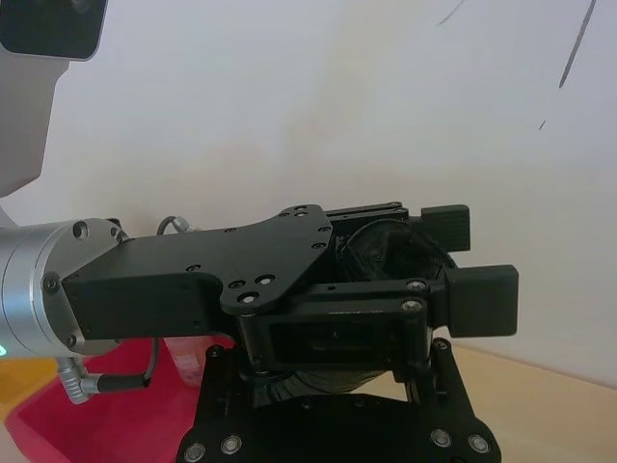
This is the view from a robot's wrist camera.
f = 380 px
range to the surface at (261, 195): 0.404 meters
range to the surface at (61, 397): 0.377 meters
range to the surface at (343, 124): 0.318 meters
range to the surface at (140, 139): 0.465 meters
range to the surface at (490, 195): 0.280 meters
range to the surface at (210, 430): 0.104 meters
